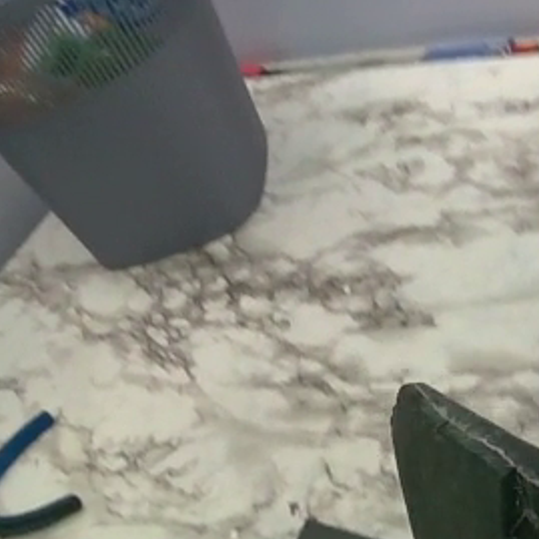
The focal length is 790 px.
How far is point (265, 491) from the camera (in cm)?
55.0
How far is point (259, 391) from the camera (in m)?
0.613
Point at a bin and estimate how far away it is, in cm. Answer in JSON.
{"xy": [97, 77], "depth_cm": 63.9}
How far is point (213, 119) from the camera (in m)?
0.708
